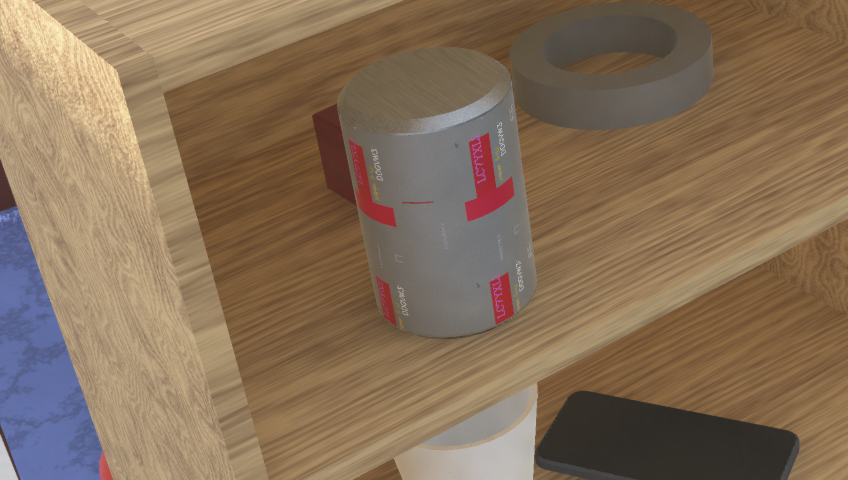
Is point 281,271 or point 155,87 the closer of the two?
point 155,87

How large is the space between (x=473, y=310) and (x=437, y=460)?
138mm

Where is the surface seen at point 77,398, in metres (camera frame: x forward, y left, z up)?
(1.296, 0.316, -0.145)

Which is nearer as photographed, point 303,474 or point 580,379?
point 303,474

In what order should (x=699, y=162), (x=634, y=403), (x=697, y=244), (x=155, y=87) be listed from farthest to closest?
(x=634, y=403)
(x=699, y=162)
(x=697, y=244)
(x=155, y=87)

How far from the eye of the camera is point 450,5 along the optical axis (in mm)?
834

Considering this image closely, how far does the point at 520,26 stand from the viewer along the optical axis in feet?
2.848

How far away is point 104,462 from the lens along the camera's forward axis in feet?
3.664

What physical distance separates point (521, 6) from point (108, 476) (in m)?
0.512

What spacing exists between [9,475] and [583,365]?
1701 mm

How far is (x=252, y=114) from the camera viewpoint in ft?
2.599

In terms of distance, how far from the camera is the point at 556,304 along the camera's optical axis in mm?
636

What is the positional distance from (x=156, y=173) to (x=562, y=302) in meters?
0.228

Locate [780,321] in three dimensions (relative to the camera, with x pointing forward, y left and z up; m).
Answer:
(0.910, -0.228, -0.052)

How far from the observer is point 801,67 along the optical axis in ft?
2.594

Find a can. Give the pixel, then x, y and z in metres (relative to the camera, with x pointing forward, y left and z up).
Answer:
(440, 190), at (0.580, -0.007, 0.020)

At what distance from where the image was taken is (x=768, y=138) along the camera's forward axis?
73.1 cm

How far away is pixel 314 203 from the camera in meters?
0.743
